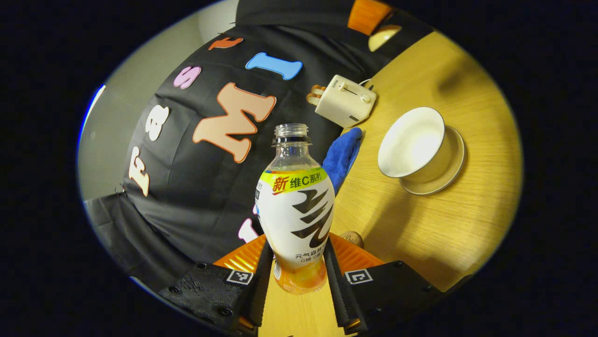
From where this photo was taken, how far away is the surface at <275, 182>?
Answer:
8.1 centimeters
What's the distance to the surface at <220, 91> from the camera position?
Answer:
56.8 centimeters
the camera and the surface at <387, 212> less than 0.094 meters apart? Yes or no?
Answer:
no
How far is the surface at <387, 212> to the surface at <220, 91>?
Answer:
82.8 centimeters
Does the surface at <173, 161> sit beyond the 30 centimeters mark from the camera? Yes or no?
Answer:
yes
